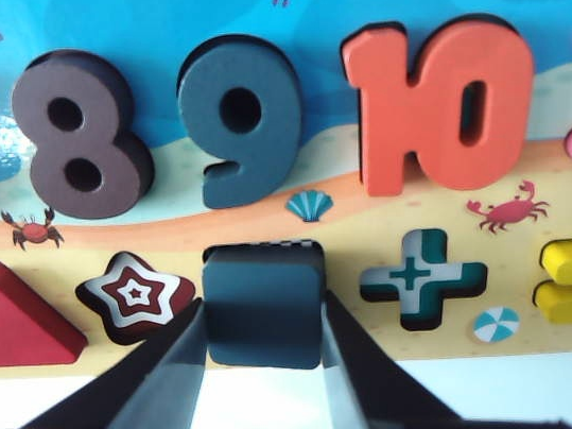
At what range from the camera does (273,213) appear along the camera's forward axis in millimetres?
130

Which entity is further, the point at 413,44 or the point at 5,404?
the point at 5,404

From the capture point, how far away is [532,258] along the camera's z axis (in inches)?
5.34

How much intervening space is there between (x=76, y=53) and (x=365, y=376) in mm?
92

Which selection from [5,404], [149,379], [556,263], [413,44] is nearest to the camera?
[149,379]

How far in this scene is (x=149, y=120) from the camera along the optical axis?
4.65 inches

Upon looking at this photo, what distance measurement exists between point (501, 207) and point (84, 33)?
111 mm

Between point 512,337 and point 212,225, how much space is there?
98 millimetres

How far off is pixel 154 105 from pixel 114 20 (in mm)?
20

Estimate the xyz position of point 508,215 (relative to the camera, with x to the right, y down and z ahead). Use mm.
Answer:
(60, 0, 130)

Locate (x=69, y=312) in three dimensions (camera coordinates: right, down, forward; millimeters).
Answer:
(-66, 30, 147)

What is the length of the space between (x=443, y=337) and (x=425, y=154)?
0.216 feet

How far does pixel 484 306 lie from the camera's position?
0.472 feet

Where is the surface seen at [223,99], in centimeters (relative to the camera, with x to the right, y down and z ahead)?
(-1.4, -2.6, 11.0)

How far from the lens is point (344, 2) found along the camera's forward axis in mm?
105

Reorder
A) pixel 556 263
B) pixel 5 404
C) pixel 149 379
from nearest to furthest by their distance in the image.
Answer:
1. pixel 149 379
2. pixel 556 263
3. pixel 5 404

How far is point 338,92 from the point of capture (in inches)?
4.49

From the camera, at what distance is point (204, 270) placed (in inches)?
4.98

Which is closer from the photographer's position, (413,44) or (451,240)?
(413,44)

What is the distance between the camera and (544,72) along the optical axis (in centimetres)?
11.2

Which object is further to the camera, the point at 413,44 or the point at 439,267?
the point at 439,267

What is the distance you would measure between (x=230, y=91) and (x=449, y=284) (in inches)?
3.32

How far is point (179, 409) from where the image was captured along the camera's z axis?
0.341 ft
